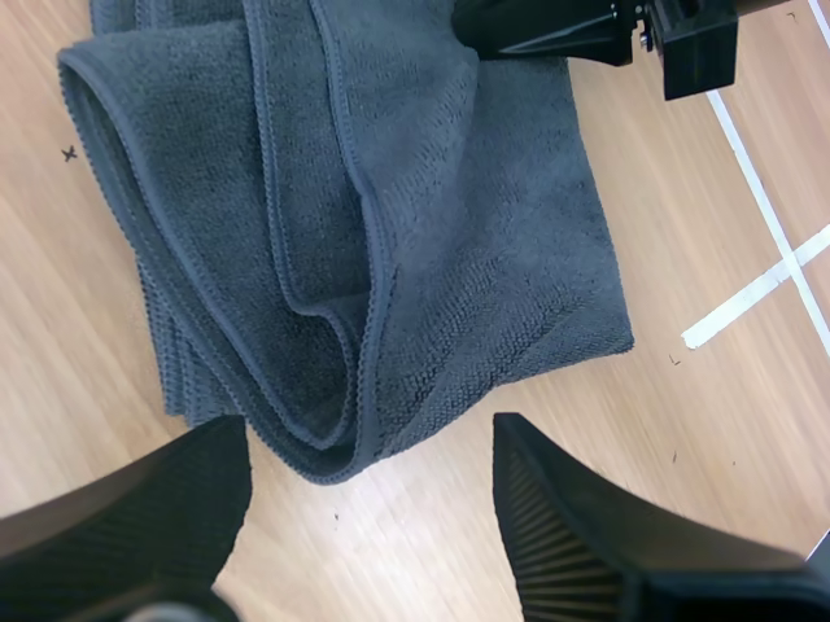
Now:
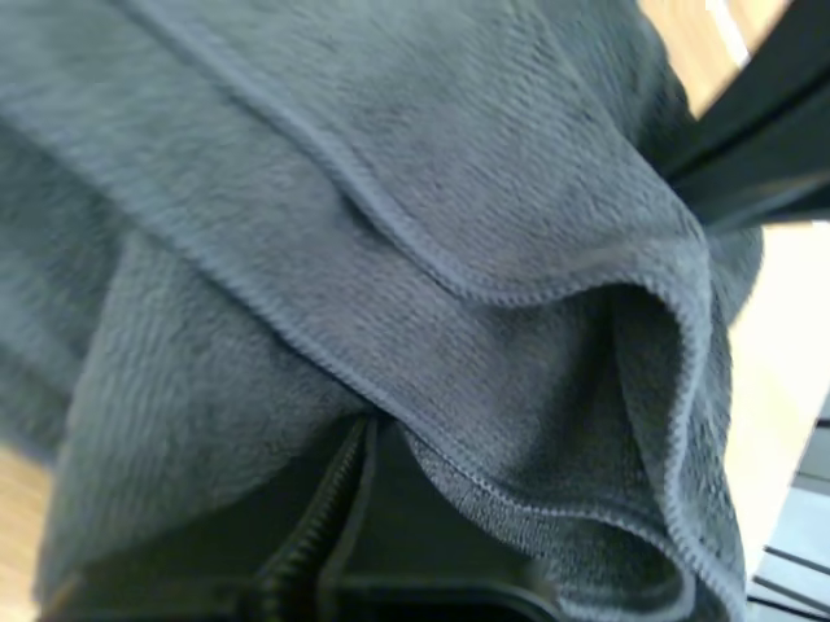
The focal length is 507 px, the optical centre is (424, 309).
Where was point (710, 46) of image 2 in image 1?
[752, 234]
